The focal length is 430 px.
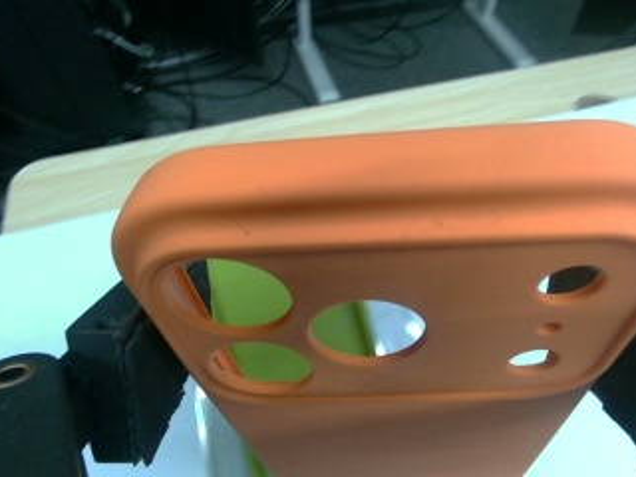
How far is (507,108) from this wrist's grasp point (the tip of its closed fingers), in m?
0.381

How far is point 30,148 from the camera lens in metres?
1.165

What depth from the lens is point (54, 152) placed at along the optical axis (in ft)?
3.972

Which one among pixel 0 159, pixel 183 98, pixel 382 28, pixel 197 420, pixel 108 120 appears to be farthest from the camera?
pixel 382 28

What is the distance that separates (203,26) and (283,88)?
323 mm

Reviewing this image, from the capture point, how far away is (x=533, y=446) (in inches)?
3.61

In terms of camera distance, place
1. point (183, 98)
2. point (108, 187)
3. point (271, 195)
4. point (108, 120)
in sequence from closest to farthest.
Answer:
1. point (271, 195)
2. point (108, 187)
3. point (108, 120)
4. point (183, 98)

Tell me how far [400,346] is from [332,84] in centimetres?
137.3

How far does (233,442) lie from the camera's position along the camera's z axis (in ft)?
0.781

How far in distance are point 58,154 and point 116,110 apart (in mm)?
196

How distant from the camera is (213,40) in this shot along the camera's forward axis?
1490mm

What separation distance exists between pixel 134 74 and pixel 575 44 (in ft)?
4.906

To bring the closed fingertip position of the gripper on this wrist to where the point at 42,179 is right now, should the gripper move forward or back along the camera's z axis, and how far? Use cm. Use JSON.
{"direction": "forward", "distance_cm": 27.0}

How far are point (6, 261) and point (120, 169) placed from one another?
117mm

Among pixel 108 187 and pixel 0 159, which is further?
pixel 0 159

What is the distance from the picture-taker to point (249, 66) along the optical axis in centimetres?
158.3

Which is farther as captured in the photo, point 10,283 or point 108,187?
point 108,187

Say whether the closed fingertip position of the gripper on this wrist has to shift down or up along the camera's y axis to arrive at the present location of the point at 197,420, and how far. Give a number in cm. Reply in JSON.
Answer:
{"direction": "down", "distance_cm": 9.3}

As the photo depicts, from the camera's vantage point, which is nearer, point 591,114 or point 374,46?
point 591,114

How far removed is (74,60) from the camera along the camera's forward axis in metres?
1.097

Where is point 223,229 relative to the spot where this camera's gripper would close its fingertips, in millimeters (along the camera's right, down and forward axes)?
(-27, -9, -60)

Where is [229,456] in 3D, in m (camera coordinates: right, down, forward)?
(-0.048, 0.118, 0.234)

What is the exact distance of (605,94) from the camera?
430mm

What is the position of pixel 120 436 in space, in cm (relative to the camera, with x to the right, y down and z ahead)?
(-3.2, 3.2, 7.1)

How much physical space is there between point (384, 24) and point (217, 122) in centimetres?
81.3

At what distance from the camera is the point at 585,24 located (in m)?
1.379

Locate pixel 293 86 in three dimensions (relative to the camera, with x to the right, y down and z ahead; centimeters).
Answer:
(-8.5, -53.1, 151.3)
